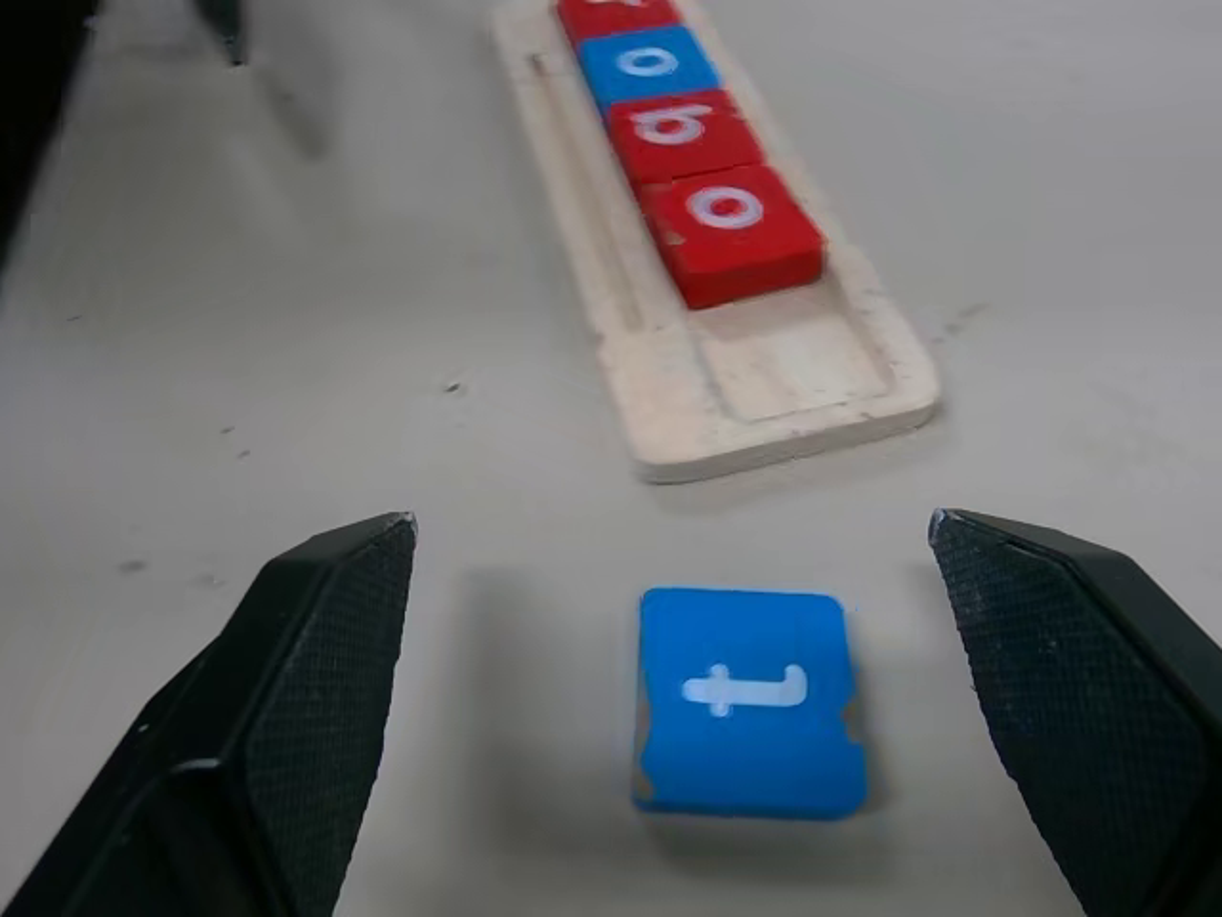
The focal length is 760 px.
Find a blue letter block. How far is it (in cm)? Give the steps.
Location: (745, 669)
Endpoints: (749, 814), (756, 592)
Size in the image = √((756 − 749)² + (814 − 592)²) = 222 px
Physical size ≈ 3.0 cm
Distance = focal length × physical size / size in the image = 760 × 3.0 / 222 = 10.3 cm
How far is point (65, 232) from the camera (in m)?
0.18
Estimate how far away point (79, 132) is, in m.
0.20
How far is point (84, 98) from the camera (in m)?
0.21
